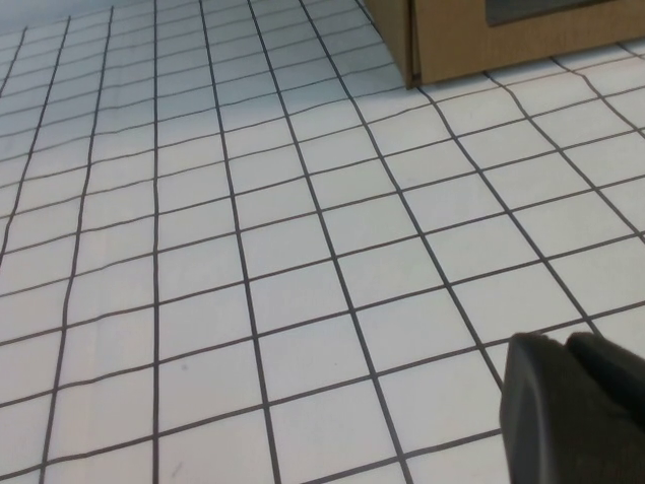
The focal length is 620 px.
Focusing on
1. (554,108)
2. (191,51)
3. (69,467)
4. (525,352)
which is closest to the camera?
(525,352)

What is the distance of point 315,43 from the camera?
501 mm

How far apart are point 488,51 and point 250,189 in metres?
0.176

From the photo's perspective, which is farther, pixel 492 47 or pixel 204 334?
pixel 492 47

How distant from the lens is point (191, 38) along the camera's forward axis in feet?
1.813

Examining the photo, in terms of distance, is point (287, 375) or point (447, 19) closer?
point (287, 375)

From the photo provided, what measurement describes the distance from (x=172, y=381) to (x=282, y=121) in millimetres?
208

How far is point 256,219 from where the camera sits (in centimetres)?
34.7

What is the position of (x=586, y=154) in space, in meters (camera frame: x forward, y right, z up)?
(0.337, 0.143, 0.047)

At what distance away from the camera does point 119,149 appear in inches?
16.90

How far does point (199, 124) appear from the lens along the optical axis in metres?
0.436

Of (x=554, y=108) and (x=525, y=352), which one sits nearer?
(x=525, y=352)

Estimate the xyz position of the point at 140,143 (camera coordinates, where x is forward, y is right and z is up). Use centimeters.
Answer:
(43.0, -12.6, 6.8)

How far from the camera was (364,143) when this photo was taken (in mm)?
383

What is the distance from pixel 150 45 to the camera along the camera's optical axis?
0.555 meters

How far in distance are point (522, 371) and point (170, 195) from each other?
307mm

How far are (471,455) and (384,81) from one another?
0.282m

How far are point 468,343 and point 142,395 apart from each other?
0.143 meters

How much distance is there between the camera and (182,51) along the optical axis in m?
0.534

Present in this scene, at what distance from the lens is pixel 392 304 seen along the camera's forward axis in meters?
0.285

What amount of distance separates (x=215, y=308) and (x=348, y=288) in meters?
0.066

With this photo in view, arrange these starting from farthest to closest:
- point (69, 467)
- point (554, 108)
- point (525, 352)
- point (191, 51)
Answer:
1. point (191, 51)
2. point (554, 108)
3. point (69, 467)
4. point (525, 352)

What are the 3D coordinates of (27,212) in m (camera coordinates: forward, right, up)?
(0.391, -0.184, 0.018)
